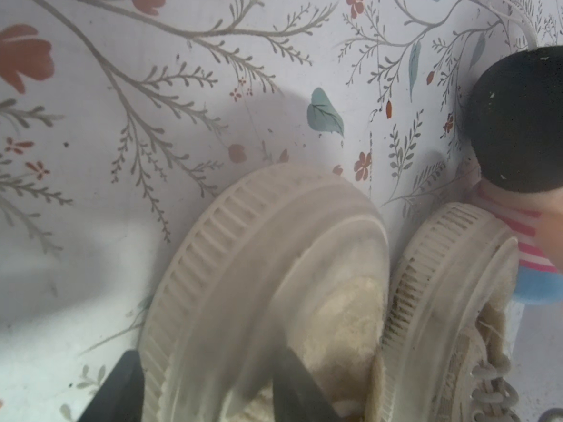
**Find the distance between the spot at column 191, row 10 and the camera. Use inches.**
3.8 in.

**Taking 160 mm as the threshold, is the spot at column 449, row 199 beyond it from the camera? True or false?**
True.

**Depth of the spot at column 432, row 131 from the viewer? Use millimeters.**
222 mm.

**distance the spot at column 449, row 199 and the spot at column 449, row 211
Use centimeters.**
2.4 cm.

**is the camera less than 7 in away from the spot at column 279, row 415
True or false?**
True.

